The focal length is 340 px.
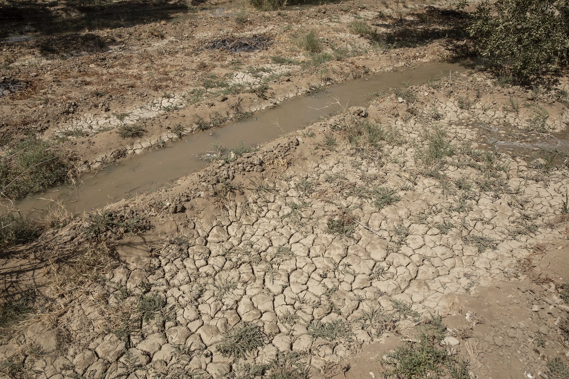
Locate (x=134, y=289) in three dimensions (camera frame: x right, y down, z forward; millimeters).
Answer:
(-1846, 1232, 4203)

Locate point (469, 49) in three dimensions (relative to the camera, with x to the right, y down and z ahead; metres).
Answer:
(5.73, -4.34, 10.61)

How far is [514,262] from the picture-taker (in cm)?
435

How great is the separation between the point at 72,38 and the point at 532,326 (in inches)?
574

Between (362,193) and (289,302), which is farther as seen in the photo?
(362,193)

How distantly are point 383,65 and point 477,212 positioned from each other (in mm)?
6409

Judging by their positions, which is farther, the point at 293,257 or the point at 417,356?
the point at 293,257

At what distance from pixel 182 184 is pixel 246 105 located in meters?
3.34

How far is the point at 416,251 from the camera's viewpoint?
4609 mm

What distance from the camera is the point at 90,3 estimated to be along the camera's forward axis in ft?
55.9

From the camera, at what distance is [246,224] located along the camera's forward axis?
5109 millimetres

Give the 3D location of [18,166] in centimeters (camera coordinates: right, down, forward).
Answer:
(-484, -42, 623)

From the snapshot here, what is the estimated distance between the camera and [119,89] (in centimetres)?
867

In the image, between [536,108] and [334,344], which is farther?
[536,108]

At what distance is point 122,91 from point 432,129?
7.37 metres

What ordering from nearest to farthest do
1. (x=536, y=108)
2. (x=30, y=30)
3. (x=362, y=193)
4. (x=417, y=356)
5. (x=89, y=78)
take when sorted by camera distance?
(x=417, y=356) < (x=362, y=193) < (x=536, y=108) < (x=89, y=78) < (x=30, y=30)

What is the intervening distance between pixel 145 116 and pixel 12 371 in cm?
565

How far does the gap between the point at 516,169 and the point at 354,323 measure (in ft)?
13.9

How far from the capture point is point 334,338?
3.74 meters

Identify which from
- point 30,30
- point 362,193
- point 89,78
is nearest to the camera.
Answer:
point 362,193

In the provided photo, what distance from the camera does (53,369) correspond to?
11.4ft

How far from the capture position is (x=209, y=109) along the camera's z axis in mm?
7941

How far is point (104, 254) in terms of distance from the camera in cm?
441
